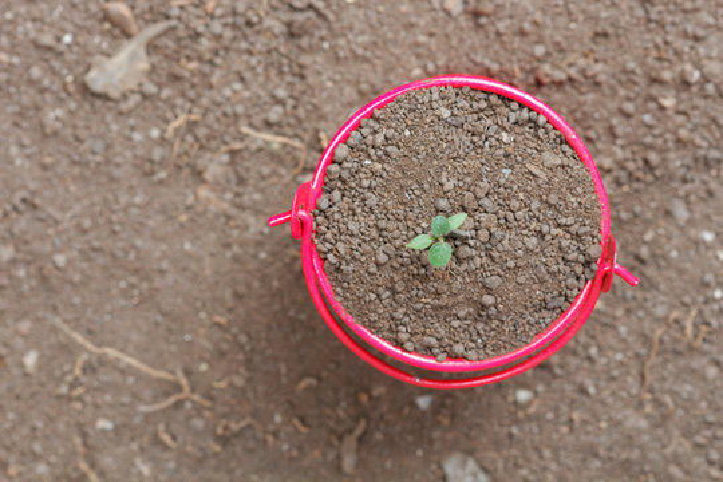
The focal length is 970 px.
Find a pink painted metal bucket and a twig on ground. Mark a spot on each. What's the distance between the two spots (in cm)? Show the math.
Pink painted metal bucket: at (427, 362), depth ≈ 34.9 cm
Twig on ground: at (142, 368), depth ≈ 43.0 cm
Gap across the image ≈ 12.2 cm
Depth gap = 43.0 − 34.9 = 8.1 cm
Total distance = √(gap across the image² + depth gap²) = √(12.2² + 8.1²) = 14.6 cm
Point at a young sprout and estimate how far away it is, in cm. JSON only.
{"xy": [438, 238], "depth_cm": 33.6}
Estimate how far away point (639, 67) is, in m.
0.414
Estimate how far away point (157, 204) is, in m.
0.428
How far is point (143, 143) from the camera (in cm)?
42.7
